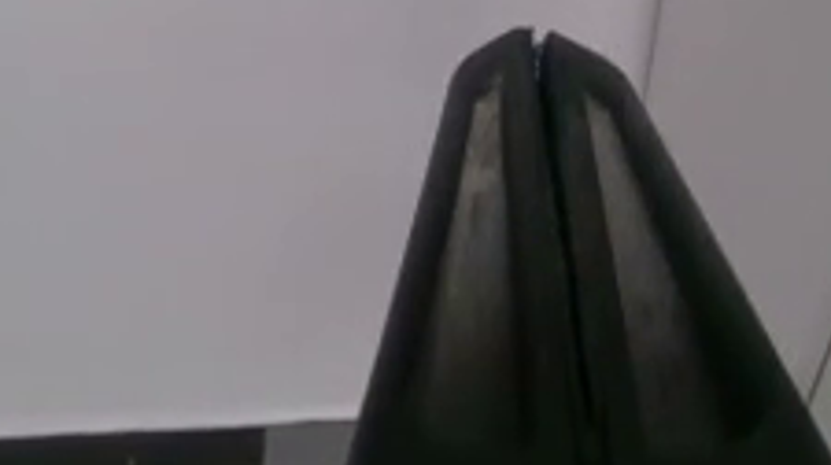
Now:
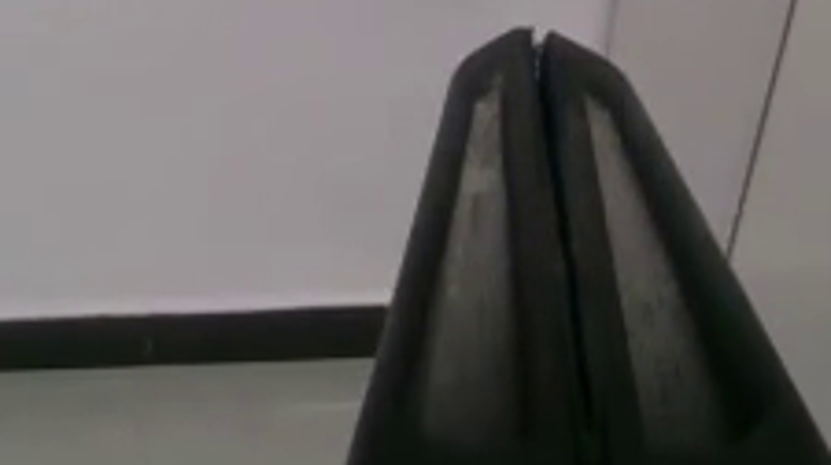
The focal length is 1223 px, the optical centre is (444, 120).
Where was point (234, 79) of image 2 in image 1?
[218, 197]
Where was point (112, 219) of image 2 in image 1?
[86, 339]
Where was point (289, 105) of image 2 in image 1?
[279, 223]
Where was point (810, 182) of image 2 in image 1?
out of view
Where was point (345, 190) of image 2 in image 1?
[341, 307]
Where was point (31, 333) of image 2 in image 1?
out of view
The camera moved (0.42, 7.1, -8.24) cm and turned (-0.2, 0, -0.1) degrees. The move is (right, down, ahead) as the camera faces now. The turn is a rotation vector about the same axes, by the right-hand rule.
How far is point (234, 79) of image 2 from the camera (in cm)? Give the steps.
Match in image 1: (218, 197)
Lens distortion: small
Corrected for the turn = (218, 197) rotated by (0.2, 0, 0.1) degrees = (218, 192)
Disparity in y = 192 - 79 = 113 px
Pixels from centre = 192 - 120 = 72 px
Depth = (focal length · move down - pixels from centre · move ahead) / disparity = (1223 · 7.1 - 72 · (-8.24)) / 113 = (8683.3 - (-593.28)) / 113 = 9276.58 / 113 = 82.1 cm
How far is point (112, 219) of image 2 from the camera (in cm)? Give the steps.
Match in image 1: (86, 339)
Lens distortion: small
Corrected for the turn = (86, 339) rotated by (0.2, 0, 0.1) degrees = (86, 334)
Disparity in y = 334 - 219 = 115 px
Pixels from centre = 334 - 120 = 214 px
Depth = (focal length · move down - pixels from centre · move ahead) / disparity = (1223 · 7.1 - 214 · (-8.24)) / 115 = (8683.3 - (-1763.36)) / 115 = 10446.66 / 115 = 90.8 cm
